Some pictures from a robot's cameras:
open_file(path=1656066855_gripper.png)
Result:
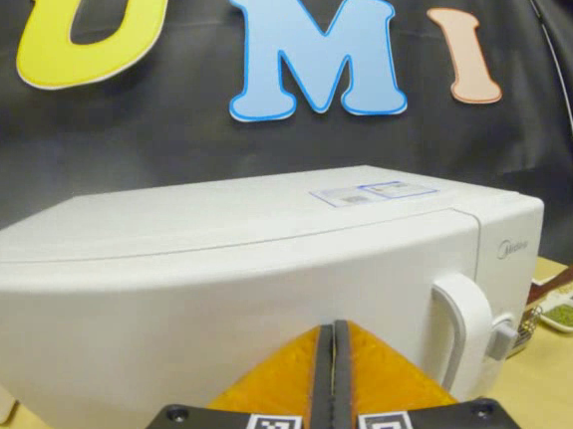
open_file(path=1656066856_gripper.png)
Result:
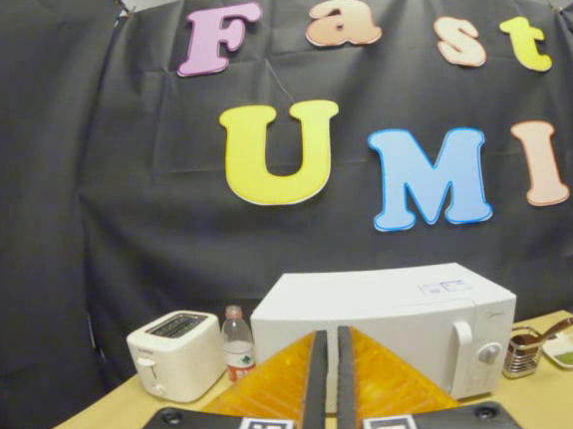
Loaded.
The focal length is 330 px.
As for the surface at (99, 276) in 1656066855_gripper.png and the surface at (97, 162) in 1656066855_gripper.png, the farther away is the surface at (97, 162) in 1656066855_gripper.png.
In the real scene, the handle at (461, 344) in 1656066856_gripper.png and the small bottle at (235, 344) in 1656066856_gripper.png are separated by 43.8 centimeters, point to point.
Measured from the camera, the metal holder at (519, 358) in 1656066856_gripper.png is 46.9 centimeters away.
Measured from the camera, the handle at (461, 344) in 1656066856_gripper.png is 40.6 centimeters away.
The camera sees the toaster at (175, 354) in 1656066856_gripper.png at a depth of 54.3 centimeters.
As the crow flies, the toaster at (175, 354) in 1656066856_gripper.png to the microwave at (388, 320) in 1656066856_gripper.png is 40.4 centimeters.
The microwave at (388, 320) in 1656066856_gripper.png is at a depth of 44.5 centimeters.
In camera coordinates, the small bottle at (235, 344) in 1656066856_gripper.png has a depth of 61.8 centimeters.
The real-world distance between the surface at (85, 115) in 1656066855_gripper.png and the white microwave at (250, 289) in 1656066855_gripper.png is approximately 50.7 centimeters.
